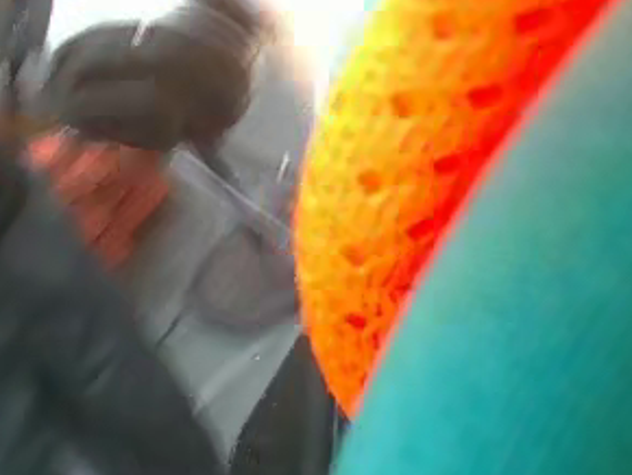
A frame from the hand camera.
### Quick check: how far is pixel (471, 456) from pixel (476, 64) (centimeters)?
Estimated: 2.7 cm.

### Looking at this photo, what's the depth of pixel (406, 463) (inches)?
About 2.1 in.

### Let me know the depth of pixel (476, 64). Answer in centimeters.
Its depth is about 5.9 cm.

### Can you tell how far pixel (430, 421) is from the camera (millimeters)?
Depth: 53 mm.

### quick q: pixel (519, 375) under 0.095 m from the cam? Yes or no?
yes

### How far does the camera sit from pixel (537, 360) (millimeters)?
Somewhere near 49 mm.

